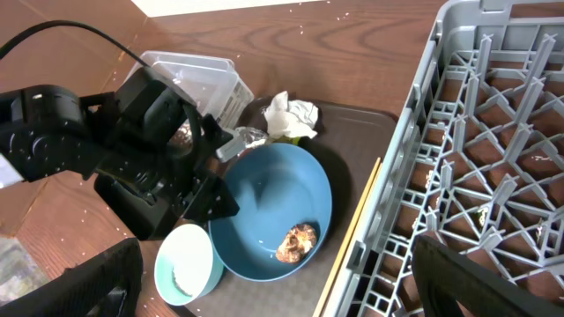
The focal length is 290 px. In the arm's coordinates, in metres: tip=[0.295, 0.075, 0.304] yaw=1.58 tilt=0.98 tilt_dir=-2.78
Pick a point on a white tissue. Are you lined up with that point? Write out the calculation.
White tissue: at (293, 115)
Spot straight below the gripper: (397, 289)
Offset right in the picture: about -0.120 m
Offset up in the picture: about 0.269 m
Picture right, in the arm's axes = (cos(yaw), sin(yaw)) = (cos(1.58), sin(1.58)) = (-0.009, 1.000)
Picture up, in the arm's axes = (-sin(yaw), cos(yaw)) = (-1.000, -0.009)
Move = offset right * picture right + offset up * picture up = -0.120 * (-0.009, 1.000) + 0.269 * (-1.000, -0.009) = (-0.268, -0.122) m
Target = tip + move = (0.295, 0.075) + (-0.268, -0.122) = (0.027, -0.047) m
Distance to move = sqrt((-0.268)^2 + (-0.122)^2) = 0.294 m
Lined up (within 0.02 m)? 0.294 >= 0.02, so no
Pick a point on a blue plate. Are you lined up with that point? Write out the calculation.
Blue plate: at (277, 180)
Spot straight below the gripper: (397, 289)
Offset right in the picture: about -0.160 m
Offset up in the picture: about 0.166 m
Picture right, in the arm's axes = (cos(yaw), sin(yaw)) = (cos(1.58), sin(1.58)) = (-0.009, 1.000)
Picture up, in the arm's axes = (-sin(yaw), cos(yaw)) = (-1.000, -0.009)
Move = offset right * picture right + offset up * picture up = -0.160 * (-0.009, 1.000) + 0.166 * (-1.000, -0.009) = (-0.165, -0.161) m
Target = tip + move = (0.295, 0.075) + (-0.165, -0.161) = (0.130, -0.086) m
Distance to move = sqrt((-0.165)^2 + (-0.161)^2) = 0.231 m
Lined up (within 0.02 m)? 0.231 >= 0.02, so no
